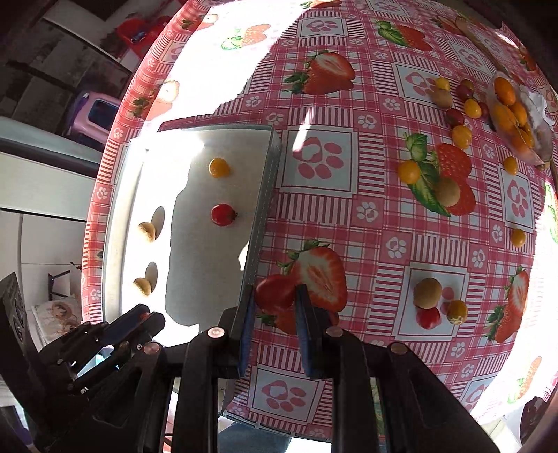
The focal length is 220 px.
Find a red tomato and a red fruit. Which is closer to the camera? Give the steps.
Red tomato: at (429, 318), depth ≈ 13.6 cm
Red fruit: at (223, 214), depth ≈ 19.0 cm
Compare the depths: 13.6 < 19.0
Answer: red tomato
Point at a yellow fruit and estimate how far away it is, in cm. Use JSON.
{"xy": [409, 172], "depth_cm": 14.8}
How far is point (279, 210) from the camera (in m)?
0.195
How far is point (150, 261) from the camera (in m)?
0.231
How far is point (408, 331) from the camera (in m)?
0.153
